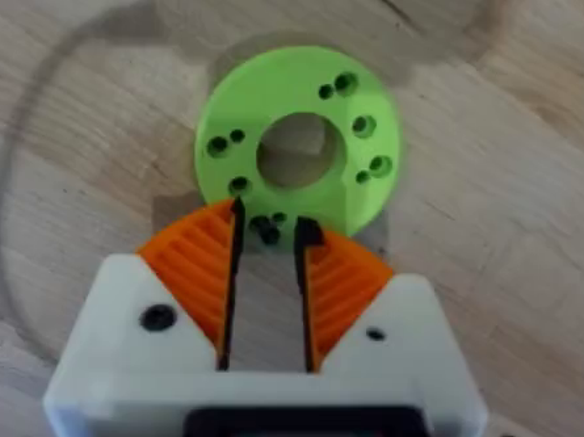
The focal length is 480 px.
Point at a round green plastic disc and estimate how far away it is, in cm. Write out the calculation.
Location: (306, 79)
Edge pixels: (214, 89), (389, 196)
Size in pixels = √((389 - 214)² + (196 - 89)²) = 205 px
Real size ≈ 8.4 cm
Distance from the camera = focal length · real size / size in pixels = 480 · 8.4 / 205 = 19.7 cm
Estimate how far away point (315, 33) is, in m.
0.20
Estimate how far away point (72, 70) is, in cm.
19.8
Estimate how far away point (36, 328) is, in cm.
23.0
